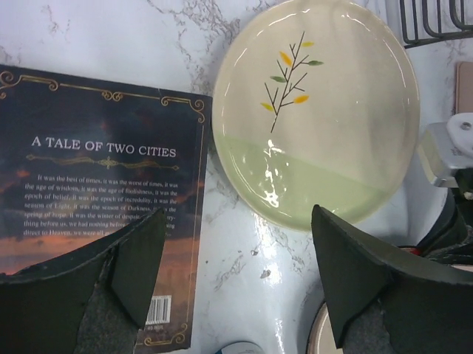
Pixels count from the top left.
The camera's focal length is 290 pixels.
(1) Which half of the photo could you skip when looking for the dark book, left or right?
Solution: right
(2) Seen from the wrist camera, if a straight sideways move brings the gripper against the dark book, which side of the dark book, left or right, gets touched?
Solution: right
